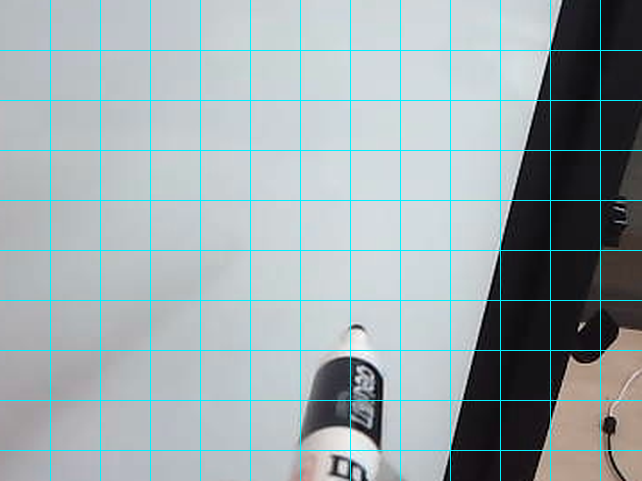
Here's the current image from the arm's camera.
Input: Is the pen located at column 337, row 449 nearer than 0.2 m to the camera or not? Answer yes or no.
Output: yes
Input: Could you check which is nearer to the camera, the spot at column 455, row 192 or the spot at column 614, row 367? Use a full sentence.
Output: Looking at the spot at column 455, row 192 and the spot at column 614, row 367, the camera sits closer to the spot at column 455, row 192.
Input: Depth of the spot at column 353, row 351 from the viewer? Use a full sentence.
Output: From where the picture was taken, the spot at column 353, row 351 is about 0.162 m away.
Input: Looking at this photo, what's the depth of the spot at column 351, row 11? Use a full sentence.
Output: In this image, the depth of the spot at column 351, row 11 is roughly 0.287 m.
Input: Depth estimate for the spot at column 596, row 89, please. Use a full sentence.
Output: Along the camera's viewing axis, the spot at column 596, row 89 is 0.282 m out.
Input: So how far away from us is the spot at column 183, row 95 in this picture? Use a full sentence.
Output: From where the picture was taken, the spot at column 183, row 95 is about 0.302 m away.
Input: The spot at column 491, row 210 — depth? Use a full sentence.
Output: The image puts the spot at column 491, row 210 at a depth of 0.318 m.
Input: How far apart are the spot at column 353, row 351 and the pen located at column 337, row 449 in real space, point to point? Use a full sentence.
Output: The distance of the spot at column 353, row 351 from the pen located at column 337, row 449 is about 0.039 m.
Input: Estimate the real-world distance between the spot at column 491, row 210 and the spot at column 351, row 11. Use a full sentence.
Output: A straight line from the spot at column 491, row 210 to the spot at column 351, row 11 would be 0.096 m long.
